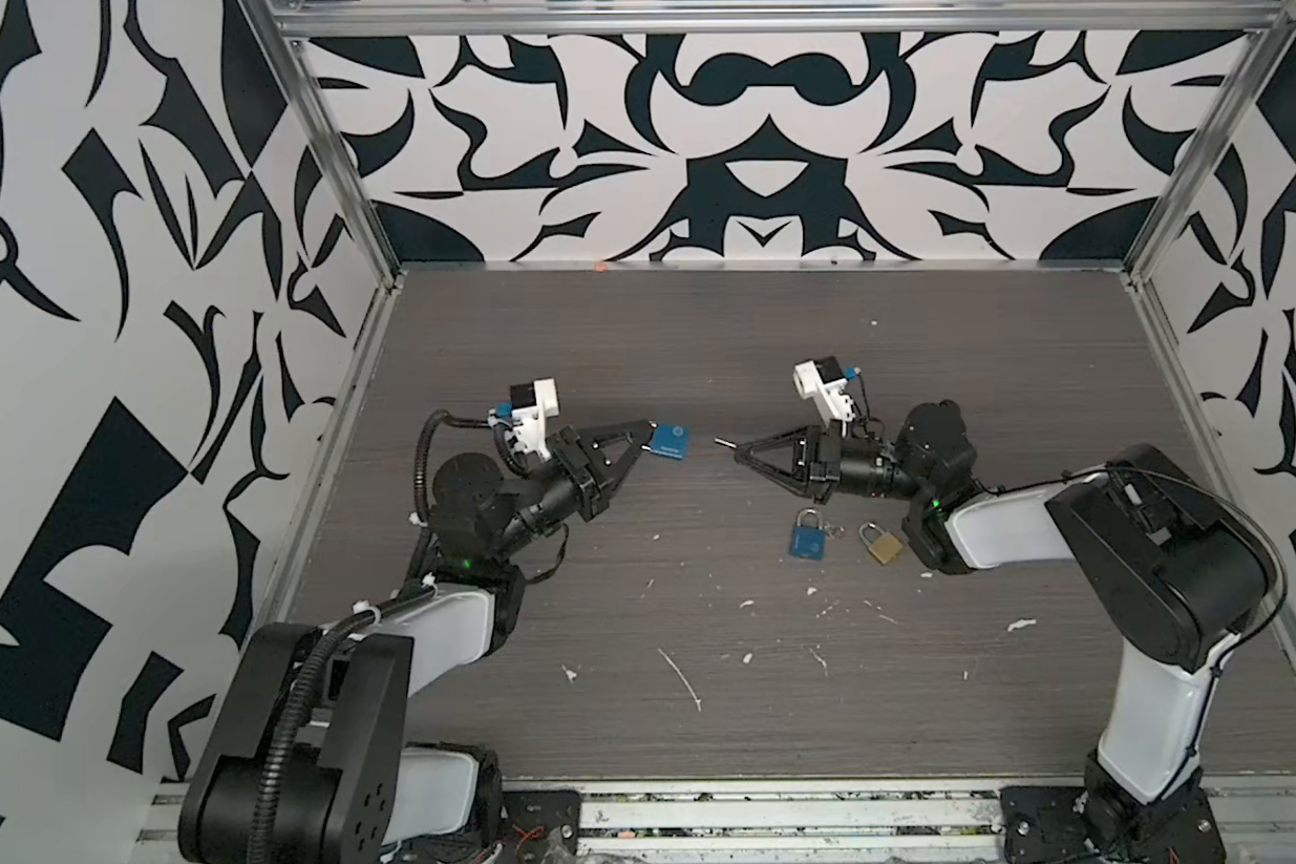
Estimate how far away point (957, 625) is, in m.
0.891
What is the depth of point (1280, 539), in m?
0.976
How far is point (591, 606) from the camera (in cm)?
91.2
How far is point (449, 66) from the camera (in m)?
1.024
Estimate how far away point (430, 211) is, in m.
1.215
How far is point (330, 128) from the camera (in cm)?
106.7
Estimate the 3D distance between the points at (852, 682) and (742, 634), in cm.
12.9
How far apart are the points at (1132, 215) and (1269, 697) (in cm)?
69.0
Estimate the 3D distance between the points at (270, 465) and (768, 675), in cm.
64.6
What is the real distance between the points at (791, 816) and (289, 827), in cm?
49.9
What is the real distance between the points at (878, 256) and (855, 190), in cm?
14.9
